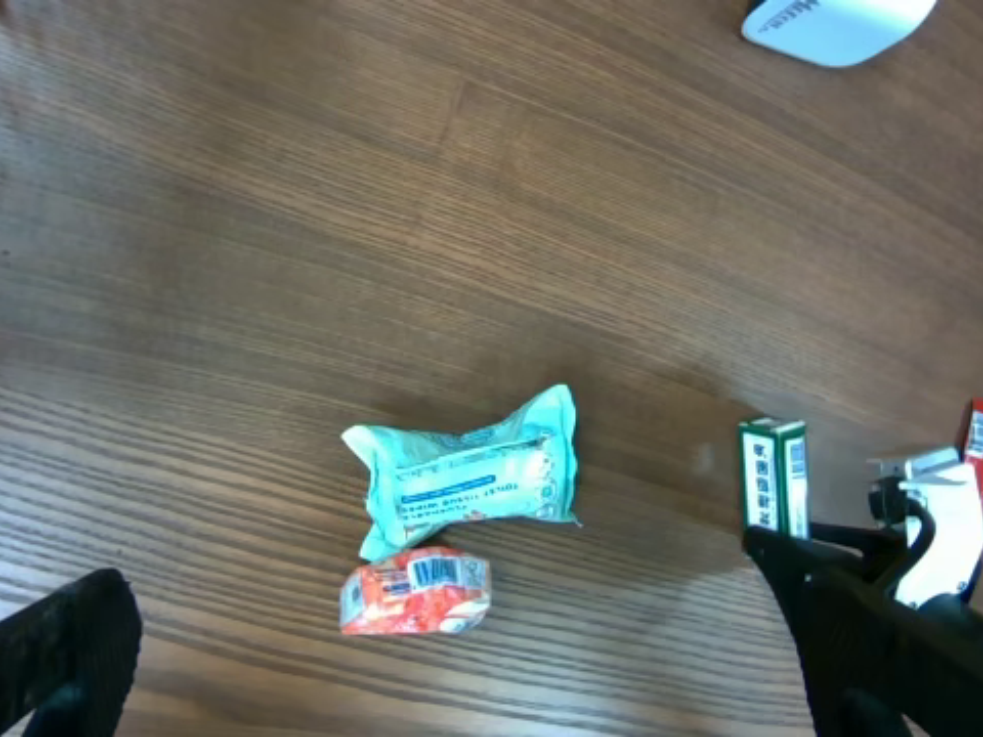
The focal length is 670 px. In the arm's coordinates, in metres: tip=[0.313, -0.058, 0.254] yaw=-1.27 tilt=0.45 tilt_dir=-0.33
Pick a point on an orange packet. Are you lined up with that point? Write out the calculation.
Orange packet: at (412, 594)
Where the gripper would land: (331, 385)
Gap right in the picture ≈ 0.034 m
Gap up in the picture ≈ -0.100 m
Picture right, in the arm's axes = (cos(yaw), sin(yaw)) = (cos(-1.27), sin(-1.27)) = (0.296, -0.955)
Picture up, in the arm's axes = (-sin(yaw), cos(yaw)) = (0.955, 0.296)
Move = gap right × picture right + gap up × picture up = 0.034 × (0.296, -0.955) + (-0.100) × (0.955, 0.296) = (-0.085, -0.062) m
Target = tip + move = (0.313, -0.058) + (-0.085, -0.062) = (0.228, -0.120) m
Length of the move = √((-0.085)² + (-0.062)²) = 0.105 m
Lined up (within 0.02 m)? 0.105 ≥ 0.02, so no
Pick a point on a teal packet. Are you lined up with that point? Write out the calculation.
Teal packet: at (494, 471)
Where the gripper would land: (331, 385)
Gap right in the picture ≈ 0.076 m
Gap up in the picture ≈ -0.040 m
Picture right, in the arm's axes = (cos(yaw), sin(yaw)) = (cos(-1.27), sin(-1.27)) = (0.296, -0.955)
Picture up, in the arm's axes = (-sin(yaw), cos(yaw)) = (0.955, 0.296)
Move = gap right × picture right + gap up × picture up = 0.076 × (0.296, -0.955) + (-0.040) × (0.955, 0.296) = (-0.016, -0.084) m
Target = tip + move = (0.313, -0.058) + (-0.016, -0.084) = (0.297, -0.142) m
Length of the move = √((-0.016)² + (-0.084)²) = 0.086 m
Lined up (within 0.02 m)? 0.086 ≥ 0.02, so no
